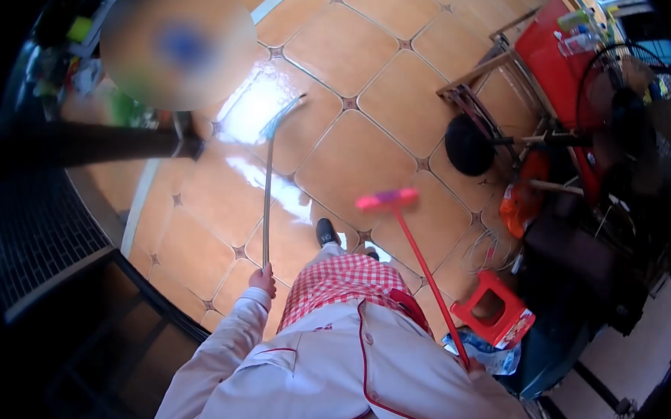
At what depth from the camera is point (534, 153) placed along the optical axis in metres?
1.07

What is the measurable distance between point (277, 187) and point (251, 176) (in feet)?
0.53

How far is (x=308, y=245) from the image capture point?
125.7 centimetres

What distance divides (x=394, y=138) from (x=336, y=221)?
0.52 meters

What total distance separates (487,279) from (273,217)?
1381mm

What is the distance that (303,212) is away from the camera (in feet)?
4.13

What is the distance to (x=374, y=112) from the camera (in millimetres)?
1152

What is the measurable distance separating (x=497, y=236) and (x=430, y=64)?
1.15m

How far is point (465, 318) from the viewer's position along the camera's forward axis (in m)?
1.28

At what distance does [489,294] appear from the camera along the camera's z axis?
1323mm

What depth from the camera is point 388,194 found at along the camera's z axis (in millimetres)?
1111

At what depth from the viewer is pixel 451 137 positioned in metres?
1.14

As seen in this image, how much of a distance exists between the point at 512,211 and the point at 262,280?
1.39m

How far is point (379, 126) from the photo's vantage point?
3.701ft

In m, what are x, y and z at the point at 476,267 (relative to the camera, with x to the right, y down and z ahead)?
(0.902, 0.381, 1.304)

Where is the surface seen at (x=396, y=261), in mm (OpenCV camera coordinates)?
(341, 296, 1290)

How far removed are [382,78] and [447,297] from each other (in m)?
1.38

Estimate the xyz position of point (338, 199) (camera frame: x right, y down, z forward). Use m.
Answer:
(0.013, -0.050, 1.216)
